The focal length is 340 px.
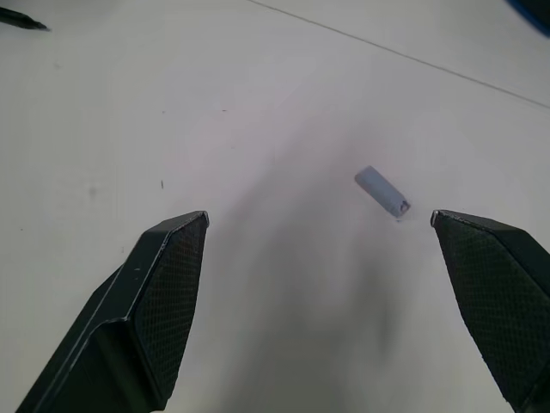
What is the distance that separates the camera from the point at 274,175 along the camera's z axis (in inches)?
7.77

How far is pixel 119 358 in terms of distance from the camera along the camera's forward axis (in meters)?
0.059

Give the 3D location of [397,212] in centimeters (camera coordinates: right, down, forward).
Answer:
(7.1, 0.3, 18.8)

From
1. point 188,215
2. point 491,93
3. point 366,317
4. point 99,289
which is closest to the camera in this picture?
point 99,289

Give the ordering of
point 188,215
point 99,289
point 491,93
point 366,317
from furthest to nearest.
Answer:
point 491,93 → point 366,317 → point 188,215 → point 99,289

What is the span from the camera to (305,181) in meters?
0.197

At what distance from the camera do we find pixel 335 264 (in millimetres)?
168

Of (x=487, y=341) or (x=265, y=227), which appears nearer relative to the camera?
(x=487, y=341)

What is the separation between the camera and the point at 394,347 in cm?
14.2

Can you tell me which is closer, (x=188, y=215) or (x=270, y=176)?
(x=188, y=215)

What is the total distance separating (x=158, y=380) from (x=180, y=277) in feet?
0.071

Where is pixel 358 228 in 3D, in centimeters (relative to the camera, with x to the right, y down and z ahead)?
(4.7, 1.2, 18.1)

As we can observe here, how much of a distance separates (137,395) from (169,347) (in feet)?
0.033

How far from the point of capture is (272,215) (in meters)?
0.182

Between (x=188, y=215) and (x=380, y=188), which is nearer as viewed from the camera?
(x=188, y=215)

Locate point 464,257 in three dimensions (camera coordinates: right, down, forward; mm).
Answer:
(50, 13, 87)

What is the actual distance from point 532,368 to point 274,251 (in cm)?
11.6

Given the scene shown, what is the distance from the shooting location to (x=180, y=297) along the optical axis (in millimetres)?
77

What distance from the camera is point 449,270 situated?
95 millimetres

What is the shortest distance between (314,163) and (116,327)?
0.164 m

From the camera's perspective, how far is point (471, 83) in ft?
0.899
